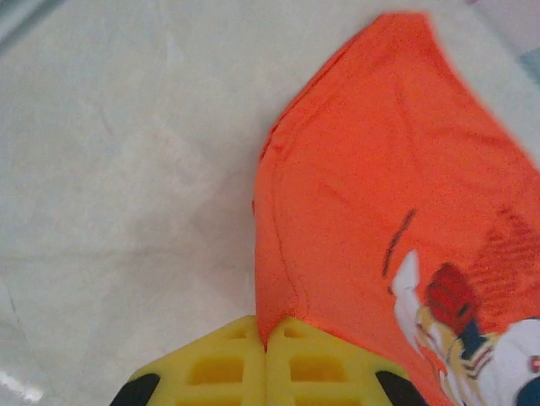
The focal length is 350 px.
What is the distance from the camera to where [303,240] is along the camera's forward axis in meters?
0.312

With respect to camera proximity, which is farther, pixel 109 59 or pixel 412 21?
pixel 412 21

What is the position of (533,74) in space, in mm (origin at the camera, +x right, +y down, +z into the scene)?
(325, -159, 430)

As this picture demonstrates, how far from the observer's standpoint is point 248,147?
0.307m

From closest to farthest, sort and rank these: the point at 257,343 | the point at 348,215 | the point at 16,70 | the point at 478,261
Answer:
the point at 257,343, the point at 16,70, the point at 348,215, the point at 478,261

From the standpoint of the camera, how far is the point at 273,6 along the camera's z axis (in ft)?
1.068

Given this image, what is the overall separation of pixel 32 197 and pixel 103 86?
0.101 meters

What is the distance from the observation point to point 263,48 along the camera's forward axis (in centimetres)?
31.9

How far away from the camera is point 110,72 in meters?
0.274

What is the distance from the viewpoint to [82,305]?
10.08 inches

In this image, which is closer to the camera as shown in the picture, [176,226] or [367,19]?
[176,226]

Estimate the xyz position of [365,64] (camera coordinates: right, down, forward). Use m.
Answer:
(0.096, -0.140, 0.350)

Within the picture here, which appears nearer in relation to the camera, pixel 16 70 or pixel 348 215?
pixel 16 70

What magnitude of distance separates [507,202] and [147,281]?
0.395m

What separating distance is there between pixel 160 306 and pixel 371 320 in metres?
0.193

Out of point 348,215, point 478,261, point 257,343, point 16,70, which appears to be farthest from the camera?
point 478,261

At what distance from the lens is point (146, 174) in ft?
0.911

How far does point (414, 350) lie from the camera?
34.0 cm

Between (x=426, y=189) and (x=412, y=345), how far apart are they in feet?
0.519

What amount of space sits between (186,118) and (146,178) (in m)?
0.061

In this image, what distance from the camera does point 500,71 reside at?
1.366 ft

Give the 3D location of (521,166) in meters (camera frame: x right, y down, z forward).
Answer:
(0.292, -0.043, 0.403)

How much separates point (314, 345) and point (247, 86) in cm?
27.5
